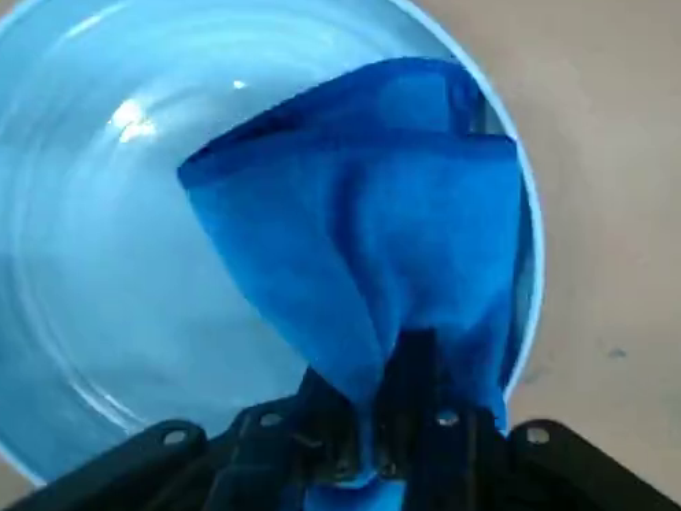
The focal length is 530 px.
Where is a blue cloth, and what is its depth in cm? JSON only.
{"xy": [356, 208], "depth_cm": 14.0}
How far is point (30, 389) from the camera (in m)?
0.179
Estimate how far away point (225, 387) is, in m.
0.188
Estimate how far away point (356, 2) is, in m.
0.164
